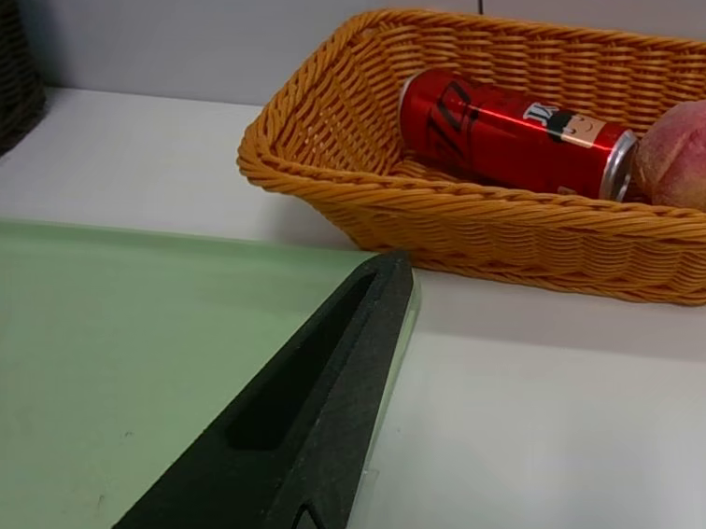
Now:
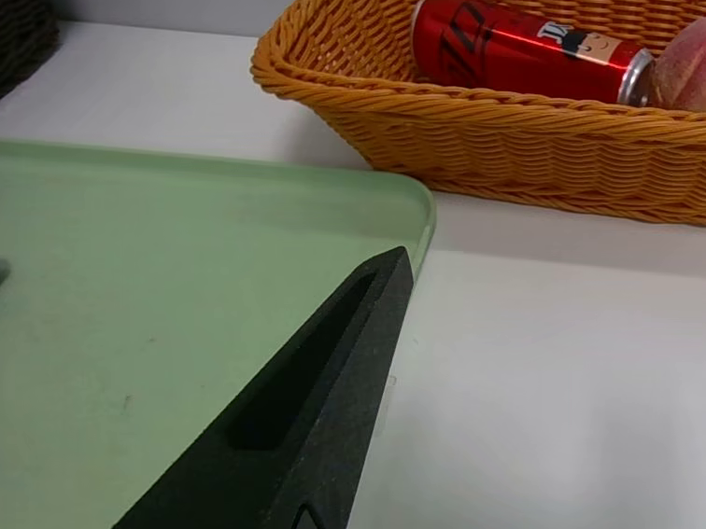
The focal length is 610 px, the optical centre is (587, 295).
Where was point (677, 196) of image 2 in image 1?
[660, 279]
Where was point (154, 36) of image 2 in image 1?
[142, 103]
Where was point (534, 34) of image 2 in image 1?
[520, 116]
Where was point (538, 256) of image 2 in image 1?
[522, 337]
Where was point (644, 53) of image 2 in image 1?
[628, 135]
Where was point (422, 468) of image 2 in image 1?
out of view
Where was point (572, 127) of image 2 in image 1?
[557, 222]
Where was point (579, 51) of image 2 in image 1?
[564, 133]
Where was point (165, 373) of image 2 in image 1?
[142, 471]
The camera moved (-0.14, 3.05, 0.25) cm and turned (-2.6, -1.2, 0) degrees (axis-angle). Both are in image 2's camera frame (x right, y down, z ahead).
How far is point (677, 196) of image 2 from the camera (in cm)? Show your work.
Match in image 1: (660, 279)
Lens distortion: small
With the camera's turn undone = (660, 279) rotated by (2.6, 1.2, 0) degrees = (673, 251)
Shift in y = 251 - 196 = 55 px
Pixels from centre = 251 - 295 = -44 px
Depth = (focal length · move down - pixels from centre · move ahead) / shift = (610 · 3.05 - (-44) · 0.25) / 55 = (1860.5 - (-11)) / 55 = 1871.5 / 55 = 34.0 cm
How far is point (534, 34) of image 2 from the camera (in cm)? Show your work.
Match in image 1: (520, 116)
Lens distortion: small
With the camera's turn undone = (520, 116) rotated by (2.6, 1.2, 0) degrees = (532, 86)
Shift in y = 86 - 34 = 52 px
Pixels from centre = 86 - 295 = -209 px
Depth = (focal length · move down - pixels from centre · move ahead) / shift = (610 · 3.05 - (-209) · 0.25) / 52 = (1860.5 - (-52.25)) / 52 = 1912.75 / 52 = 36.8 cm
